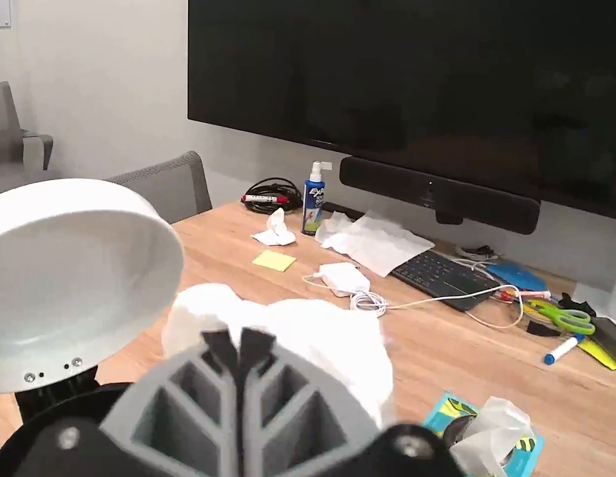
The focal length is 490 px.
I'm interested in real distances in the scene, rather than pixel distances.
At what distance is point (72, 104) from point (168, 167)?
1.095m

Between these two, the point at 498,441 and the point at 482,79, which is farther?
the point at 482,79

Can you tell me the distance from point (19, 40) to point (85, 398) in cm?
250.2

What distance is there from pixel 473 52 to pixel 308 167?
58.7cm

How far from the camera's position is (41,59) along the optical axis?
2.071 meters

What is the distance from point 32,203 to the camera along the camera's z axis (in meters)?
0.224

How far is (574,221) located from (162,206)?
3.290 ft

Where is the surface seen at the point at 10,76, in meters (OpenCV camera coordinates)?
(-1.520, -0.835, 2.211)

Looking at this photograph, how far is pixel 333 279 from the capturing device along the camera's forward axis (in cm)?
101.2

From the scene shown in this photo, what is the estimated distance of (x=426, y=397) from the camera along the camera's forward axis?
732 mm

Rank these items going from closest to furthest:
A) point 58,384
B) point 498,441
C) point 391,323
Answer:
point 58,384, point 498,441, point 391,323

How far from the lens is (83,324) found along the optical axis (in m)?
0.351

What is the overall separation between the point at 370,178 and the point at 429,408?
0.618m

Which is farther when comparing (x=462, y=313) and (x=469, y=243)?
(x=469, y=243)

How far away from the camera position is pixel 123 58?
1748 mm

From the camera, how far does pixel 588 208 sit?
96.1 centimetres

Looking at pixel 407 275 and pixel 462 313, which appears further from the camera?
pixel 407 275

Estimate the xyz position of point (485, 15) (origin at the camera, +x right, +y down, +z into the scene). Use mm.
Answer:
(364, -445, 953)

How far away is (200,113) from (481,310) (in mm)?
964

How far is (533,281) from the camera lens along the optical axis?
110.7cm

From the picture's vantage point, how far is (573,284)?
1121 mm

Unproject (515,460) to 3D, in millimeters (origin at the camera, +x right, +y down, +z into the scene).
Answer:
(202, 213, 463)

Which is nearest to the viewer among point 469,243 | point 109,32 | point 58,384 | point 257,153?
point 58,384
